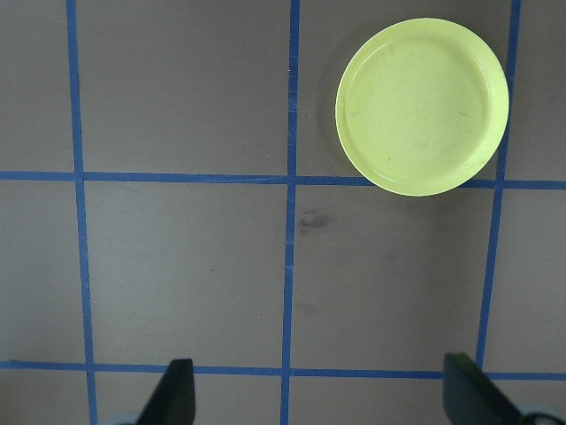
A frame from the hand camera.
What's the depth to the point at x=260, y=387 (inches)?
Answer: ~20.3 in
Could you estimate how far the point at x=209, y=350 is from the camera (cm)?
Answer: ~50.7 cm
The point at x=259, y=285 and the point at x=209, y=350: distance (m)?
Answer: ~0.105 m
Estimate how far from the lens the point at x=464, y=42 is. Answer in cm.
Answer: ~43.1 cm
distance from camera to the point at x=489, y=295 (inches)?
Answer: ~19.4 in
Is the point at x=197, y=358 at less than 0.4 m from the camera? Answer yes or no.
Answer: No
